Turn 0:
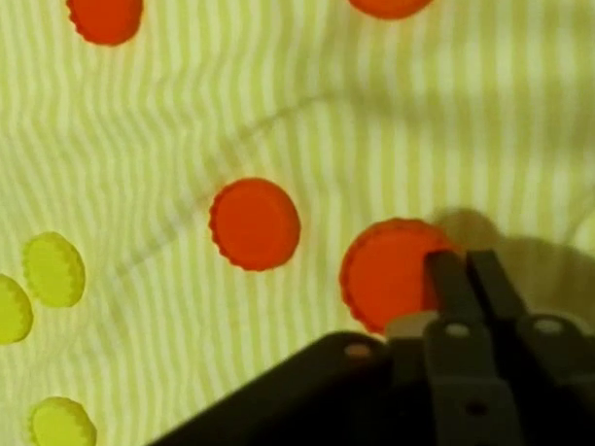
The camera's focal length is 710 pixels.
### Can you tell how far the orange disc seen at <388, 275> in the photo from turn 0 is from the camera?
17.0 cm

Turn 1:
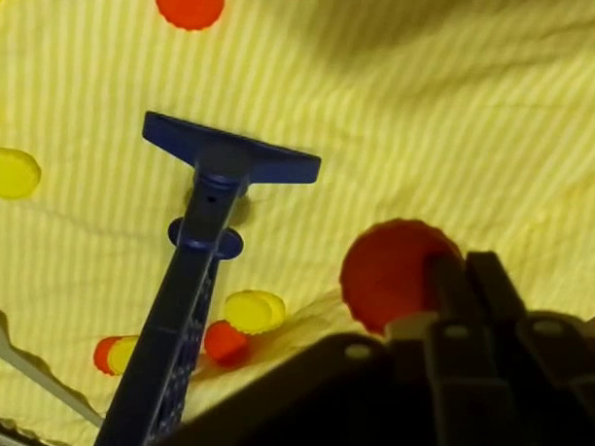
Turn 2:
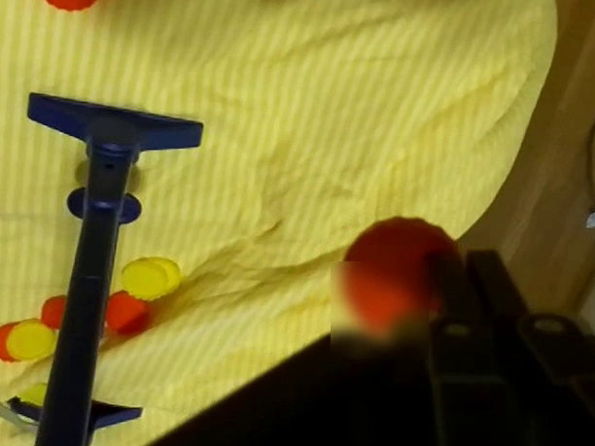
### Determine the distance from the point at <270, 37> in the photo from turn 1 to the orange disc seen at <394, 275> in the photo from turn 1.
21.3 cm

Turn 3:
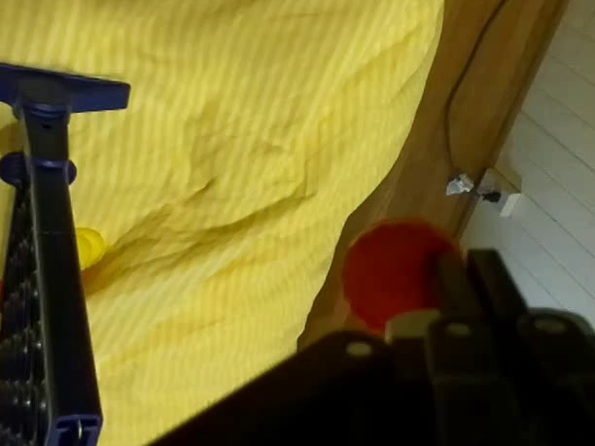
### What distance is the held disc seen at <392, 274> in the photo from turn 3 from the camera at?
16.7 cm

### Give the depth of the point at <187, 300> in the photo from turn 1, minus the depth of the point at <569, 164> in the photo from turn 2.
-130.5 cm

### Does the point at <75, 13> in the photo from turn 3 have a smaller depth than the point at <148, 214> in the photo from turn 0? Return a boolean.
false

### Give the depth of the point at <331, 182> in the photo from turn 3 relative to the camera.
49.6 cm

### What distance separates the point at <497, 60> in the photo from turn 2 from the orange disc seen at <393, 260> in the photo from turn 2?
30.1 cm

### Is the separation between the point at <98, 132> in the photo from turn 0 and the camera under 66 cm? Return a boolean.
true

